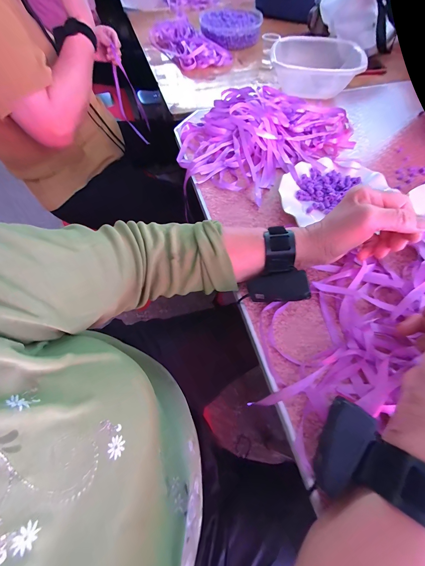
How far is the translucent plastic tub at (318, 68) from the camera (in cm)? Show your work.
Opposite edges: (270, 57), (367, 65)
Real size ≈ 24.2 cm
Apparent size = √((367 − 270)² + (65 − 57)²) = 97 px
Focal length ≈ 240 px
Distance from the camera = focal length × real size / apparent size = 240 × 24.2 / 97 = 59.9 cm
